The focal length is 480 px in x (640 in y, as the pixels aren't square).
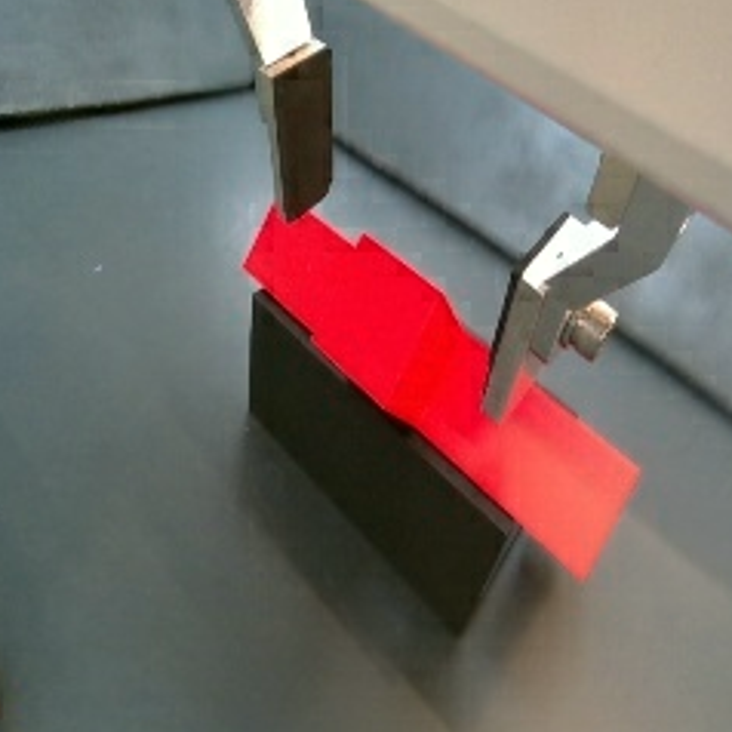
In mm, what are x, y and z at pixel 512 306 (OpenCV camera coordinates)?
(33, -10, 111)

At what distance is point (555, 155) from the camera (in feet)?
1.24

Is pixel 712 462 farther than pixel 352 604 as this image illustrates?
Yes

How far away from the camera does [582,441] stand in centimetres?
14.7

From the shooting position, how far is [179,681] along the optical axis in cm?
14.8

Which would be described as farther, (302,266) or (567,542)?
(302,266)

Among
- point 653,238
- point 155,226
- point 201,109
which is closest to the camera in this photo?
point 653,238

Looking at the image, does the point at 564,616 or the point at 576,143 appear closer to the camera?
the point at 564,616

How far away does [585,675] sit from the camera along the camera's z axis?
0.18m

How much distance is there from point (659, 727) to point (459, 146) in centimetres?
33.6

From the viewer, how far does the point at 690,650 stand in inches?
7.62

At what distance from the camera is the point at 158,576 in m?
0.17

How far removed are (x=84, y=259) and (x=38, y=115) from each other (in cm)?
15.8

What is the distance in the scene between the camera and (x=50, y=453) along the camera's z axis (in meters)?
0.19

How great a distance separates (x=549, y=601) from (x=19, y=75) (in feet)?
1.40

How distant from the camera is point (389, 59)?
1.470ft

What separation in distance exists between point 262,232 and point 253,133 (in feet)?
0.86

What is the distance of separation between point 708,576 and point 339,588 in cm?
17.4

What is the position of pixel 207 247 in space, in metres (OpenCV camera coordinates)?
(-0.100, -0.056, 0.305)

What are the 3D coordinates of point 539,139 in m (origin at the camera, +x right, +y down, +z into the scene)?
(0.138, -0.135, 0.384)

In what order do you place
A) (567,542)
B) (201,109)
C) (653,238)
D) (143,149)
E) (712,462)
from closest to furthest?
(653,238)
(567,542)
(712,462)
(143,149)
(201,109)

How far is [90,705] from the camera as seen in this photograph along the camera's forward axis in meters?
0.14

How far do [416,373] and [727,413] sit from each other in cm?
27.4
